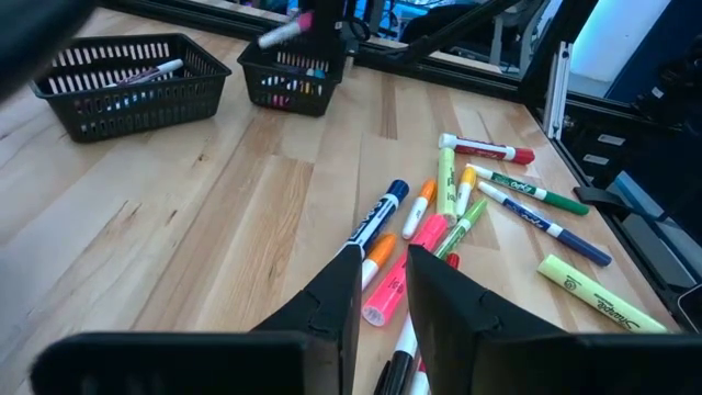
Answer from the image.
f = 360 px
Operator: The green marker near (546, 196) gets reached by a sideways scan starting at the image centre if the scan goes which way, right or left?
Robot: Right.
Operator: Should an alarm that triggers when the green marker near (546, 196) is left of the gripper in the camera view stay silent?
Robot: Yes.
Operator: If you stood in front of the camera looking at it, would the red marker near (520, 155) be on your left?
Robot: Yes.
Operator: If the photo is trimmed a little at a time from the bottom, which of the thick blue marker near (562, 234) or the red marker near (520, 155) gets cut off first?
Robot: The thick blue marker.
